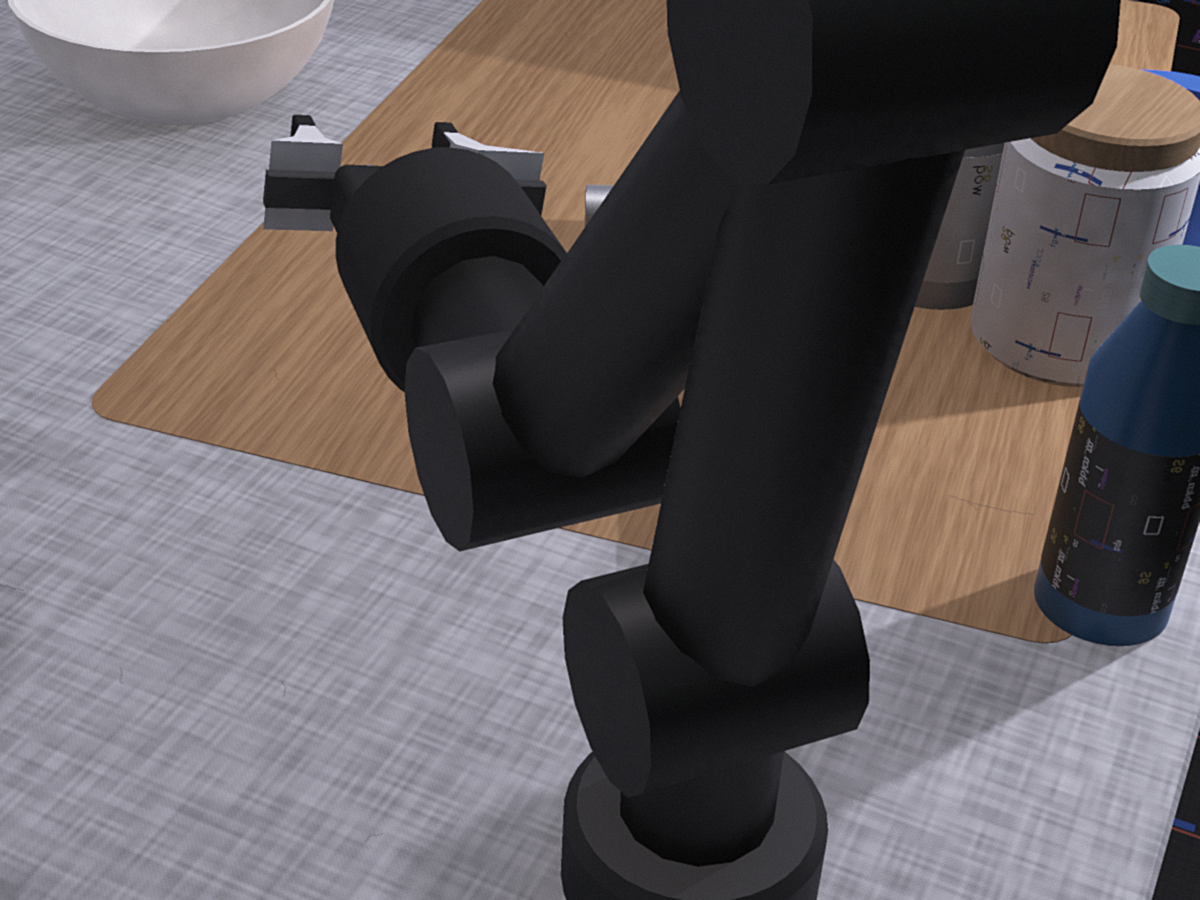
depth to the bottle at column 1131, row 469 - 61.8 centimetres
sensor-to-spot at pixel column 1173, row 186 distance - 74.0 centimetres
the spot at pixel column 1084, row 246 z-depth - 75.3 centimetres
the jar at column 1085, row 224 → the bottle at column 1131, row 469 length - 16.5 centimetres
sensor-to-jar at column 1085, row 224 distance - 74.7 centimetres
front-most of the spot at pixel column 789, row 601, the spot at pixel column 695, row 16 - the spot at pixel column 695, row 16
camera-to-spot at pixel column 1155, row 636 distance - 66.9 centimetres
